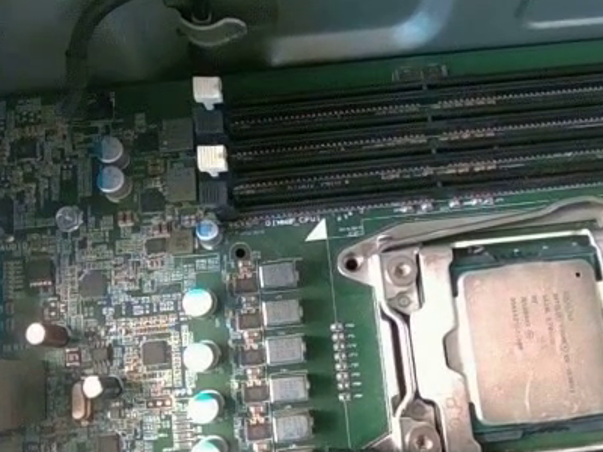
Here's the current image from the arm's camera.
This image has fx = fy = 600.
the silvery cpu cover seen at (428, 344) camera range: 16 centimetres
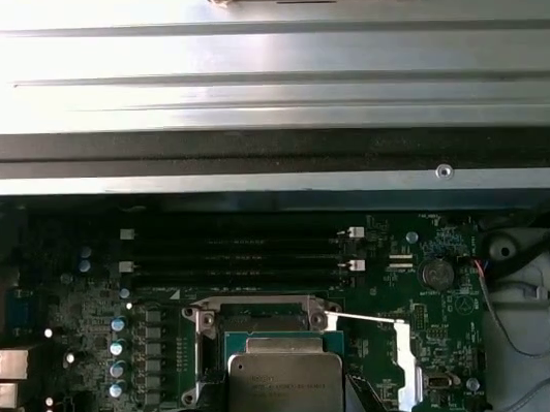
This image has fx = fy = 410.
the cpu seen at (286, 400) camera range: 14 centimetres
